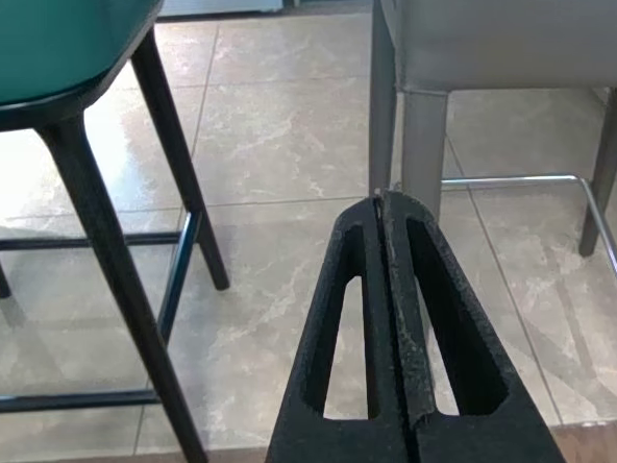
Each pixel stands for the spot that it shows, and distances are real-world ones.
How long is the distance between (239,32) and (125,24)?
167.2 cm

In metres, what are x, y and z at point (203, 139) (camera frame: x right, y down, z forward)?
(-0.270, -0.238, 1.742)

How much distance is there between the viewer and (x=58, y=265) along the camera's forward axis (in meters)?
1.36

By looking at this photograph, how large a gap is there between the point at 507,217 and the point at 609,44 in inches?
32.44

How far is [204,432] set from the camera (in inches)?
39.91

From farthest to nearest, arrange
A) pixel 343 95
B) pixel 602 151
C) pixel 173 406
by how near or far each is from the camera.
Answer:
pixel 343 95 → pixel 602 151 → pixel 173 406

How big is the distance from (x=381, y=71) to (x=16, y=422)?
2.601 feet

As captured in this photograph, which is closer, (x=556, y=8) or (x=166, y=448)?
(x=556, y=8)

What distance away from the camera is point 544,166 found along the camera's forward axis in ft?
5.12

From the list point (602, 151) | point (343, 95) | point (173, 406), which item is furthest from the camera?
point (343, 95)

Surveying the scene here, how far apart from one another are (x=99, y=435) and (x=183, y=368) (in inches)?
6.65

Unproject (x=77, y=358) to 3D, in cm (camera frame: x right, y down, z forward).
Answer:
(-39.3, 21.6, 115.0)

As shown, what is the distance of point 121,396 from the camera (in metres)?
0.89

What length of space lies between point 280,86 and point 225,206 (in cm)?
61.4

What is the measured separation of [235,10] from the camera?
243.1 centimetres

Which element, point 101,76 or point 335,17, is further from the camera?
point 335,17

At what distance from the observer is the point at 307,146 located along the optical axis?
5.542ft

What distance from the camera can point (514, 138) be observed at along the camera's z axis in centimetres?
166.3

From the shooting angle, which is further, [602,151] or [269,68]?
[269,68]

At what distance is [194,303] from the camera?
1247 millimetres

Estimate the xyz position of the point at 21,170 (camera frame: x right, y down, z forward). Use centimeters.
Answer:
(-70.1, -14.9, 165.7)

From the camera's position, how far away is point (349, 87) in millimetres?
1939

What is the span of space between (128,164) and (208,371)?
725 millimetres
